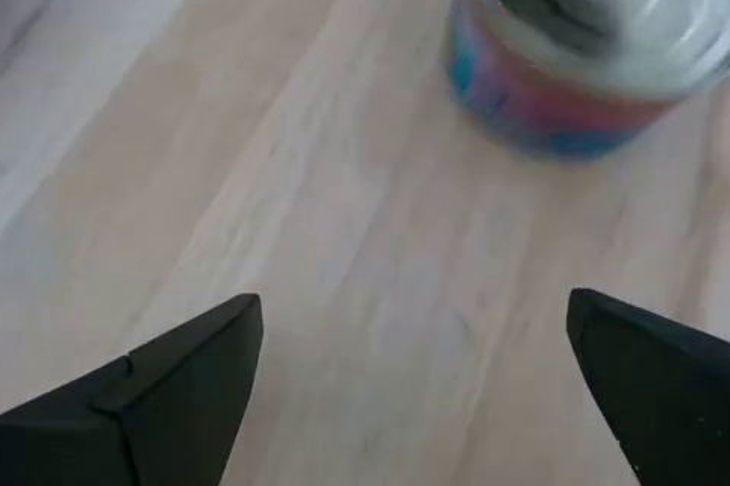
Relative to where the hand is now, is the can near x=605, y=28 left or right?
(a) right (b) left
a
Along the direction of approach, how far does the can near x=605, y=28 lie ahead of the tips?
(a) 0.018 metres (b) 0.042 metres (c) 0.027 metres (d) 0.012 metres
b
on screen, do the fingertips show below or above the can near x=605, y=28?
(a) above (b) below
b
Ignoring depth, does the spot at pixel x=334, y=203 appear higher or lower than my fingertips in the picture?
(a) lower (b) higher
b
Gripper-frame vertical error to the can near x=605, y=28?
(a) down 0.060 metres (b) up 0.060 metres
b
